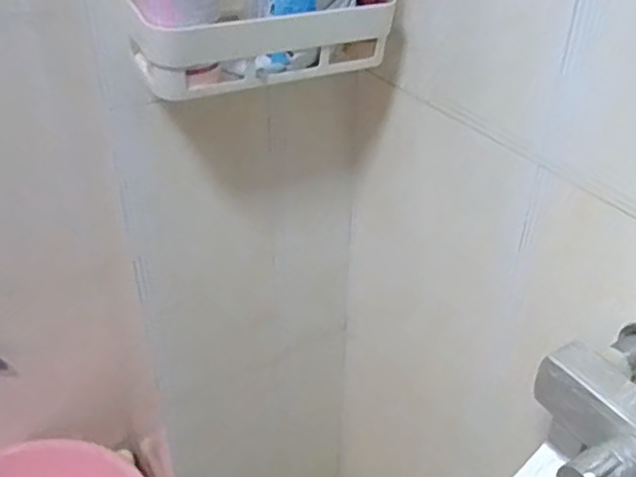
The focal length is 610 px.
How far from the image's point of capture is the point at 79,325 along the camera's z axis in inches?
48.51

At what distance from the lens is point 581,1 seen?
47.6cm

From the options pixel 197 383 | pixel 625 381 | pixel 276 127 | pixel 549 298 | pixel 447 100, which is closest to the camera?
pixel 625 381

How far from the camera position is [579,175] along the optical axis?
0.53m

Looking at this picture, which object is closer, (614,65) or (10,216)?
(614,65)

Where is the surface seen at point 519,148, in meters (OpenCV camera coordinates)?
(0.201, -0.090, 0.593)

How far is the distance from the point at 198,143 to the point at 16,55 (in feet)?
1.27

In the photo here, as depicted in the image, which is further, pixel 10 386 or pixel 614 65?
pixel 10 386

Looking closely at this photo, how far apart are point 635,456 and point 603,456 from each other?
0.02 meters

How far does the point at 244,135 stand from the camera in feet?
2.42

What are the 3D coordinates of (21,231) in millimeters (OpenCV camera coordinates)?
(-496, -14, 1078)

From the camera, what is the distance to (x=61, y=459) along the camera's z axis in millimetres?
1320

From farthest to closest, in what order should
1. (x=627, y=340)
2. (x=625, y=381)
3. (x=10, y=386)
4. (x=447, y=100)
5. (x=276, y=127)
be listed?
1. (x=10, y=386)
2. (x=276, y=127)
3. (x=447, y=100)
4. (x=627, y=340)
5. (x=625, y=381)

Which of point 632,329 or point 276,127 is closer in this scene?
point 632,329

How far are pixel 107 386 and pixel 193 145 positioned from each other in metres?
0.80

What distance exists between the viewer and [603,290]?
0.54 meters

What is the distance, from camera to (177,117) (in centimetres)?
69.9

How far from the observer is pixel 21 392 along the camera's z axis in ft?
4.10

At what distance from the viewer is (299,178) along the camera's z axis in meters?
0.83

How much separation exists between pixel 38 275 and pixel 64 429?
0.40m

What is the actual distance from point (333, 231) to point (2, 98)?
53.2 cm

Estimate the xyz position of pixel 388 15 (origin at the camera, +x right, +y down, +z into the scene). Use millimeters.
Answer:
(75, -233, 628)

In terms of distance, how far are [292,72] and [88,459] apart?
3.432ft
